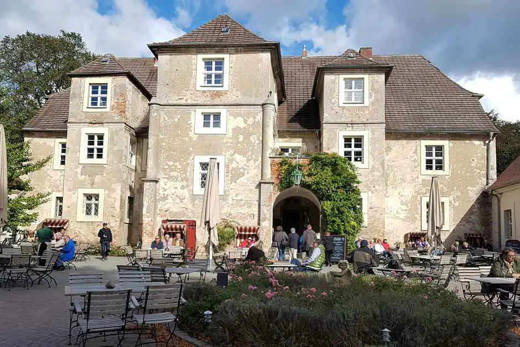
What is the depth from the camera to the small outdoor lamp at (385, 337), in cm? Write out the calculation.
Edge pixels: (386, 328), (386, 346)
Actual size parallel to the image plane ≈ 24.3 cm
Apparent size = 346 - 328 = 18 px
Focal length ≈ 480 px
Distance = focal length × actual size / apparent size = 480 × 24.3 / 18 = 648.0 cm
